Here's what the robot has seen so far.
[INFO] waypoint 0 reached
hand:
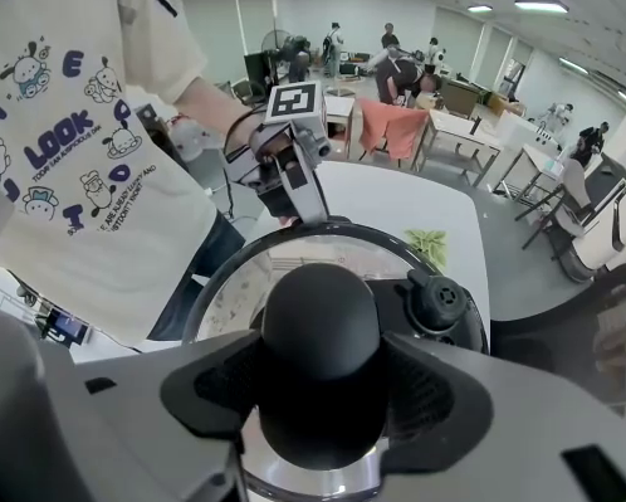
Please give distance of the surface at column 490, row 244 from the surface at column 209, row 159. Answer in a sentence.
The straight-line distance between the surface at column 490, row 244 and the surface at column 209, row 159 is 123.5 inches.
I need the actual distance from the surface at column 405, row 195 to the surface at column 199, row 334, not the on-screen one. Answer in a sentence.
In the real scene, the surface at column 405, row 195 and the surface at column 199, row 334 are separated by 21.4 inches, point to point.
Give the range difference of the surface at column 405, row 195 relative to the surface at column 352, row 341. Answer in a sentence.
The surface at column 405, row 195 sits deeper in the scene than the surface at column 352, row 341, by 15.6 inches.
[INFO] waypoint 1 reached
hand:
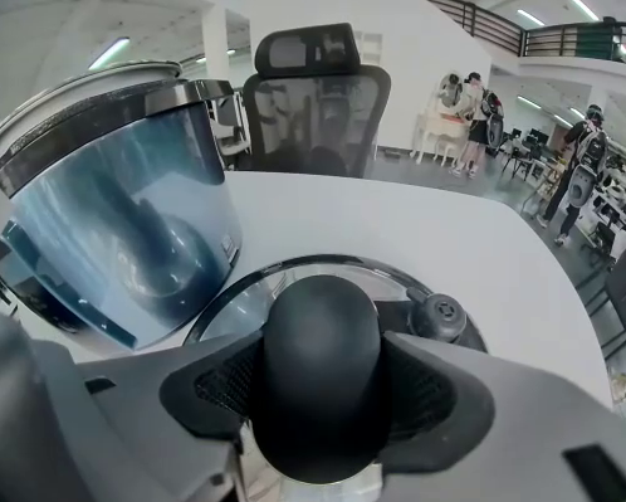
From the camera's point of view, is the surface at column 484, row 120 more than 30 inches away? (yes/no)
Yes.
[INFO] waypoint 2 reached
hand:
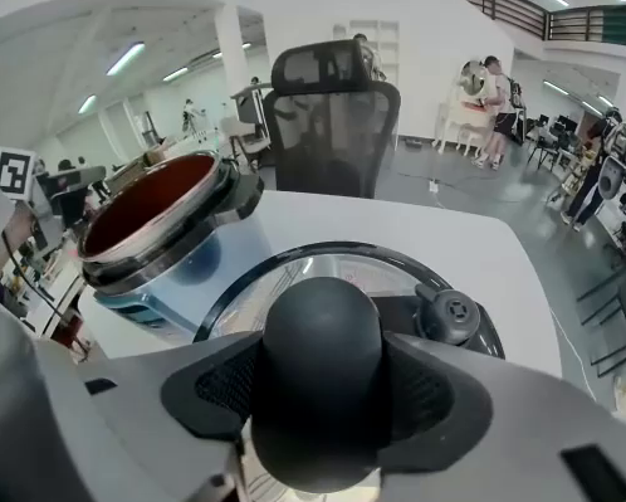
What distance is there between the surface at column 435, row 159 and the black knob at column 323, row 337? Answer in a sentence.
The surface at column 435, row 159 and the black knob at column 323, row 337 sit about 123.5 inches from each other.
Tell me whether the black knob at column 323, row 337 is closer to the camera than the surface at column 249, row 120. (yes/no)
Yes.
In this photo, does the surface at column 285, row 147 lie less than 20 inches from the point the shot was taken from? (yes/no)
No.
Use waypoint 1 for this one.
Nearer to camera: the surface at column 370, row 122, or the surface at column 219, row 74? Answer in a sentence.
Comparing the surface at column 370, row 122 and the surface at column 219, row 74, the smaller distance from the camera belongs to the surface at column 370, row 122.
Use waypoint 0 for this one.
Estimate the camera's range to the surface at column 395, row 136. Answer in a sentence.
Looking through the camera, the surface at column 395, row 136 is about 60.4 inches away.
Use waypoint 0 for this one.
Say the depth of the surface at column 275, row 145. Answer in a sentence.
Measured from the camera, the surface at column 275, row 145 is 7.6 inches away.
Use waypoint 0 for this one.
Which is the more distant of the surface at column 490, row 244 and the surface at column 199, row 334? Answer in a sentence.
Out of the surface at column 490, row 244 and the surface at column 199, row 334, the one further from the camera is the surface at column 490, row 244.
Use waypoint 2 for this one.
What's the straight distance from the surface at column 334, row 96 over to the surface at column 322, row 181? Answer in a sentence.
The 3D distance between the surface at column 334, row 96 and the surface at column 322, row 181 comes to 12.4 inches.
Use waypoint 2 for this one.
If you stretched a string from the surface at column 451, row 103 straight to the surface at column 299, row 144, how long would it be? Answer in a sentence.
The estimated distance from the surface at column 299, row 144 to the surface at column 451, row 103 is 120.4 inches.
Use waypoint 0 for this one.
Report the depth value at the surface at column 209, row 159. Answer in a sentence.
The depth of the surface at column 209, row 159 is 81.8 inches.
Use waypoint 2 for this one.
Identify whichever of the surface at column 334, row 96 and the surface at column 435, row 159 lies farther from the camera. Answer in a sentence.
Of the surface at column 334, row 96 and the surface at column 435, row 159, the more distant from the viewpoint is the surface at column 435, row 159.
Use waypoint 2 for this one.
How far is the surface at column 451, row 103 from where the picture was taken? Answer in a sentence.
The photo places the surface at column 451, row 103 at a depth of 77.2 inches.
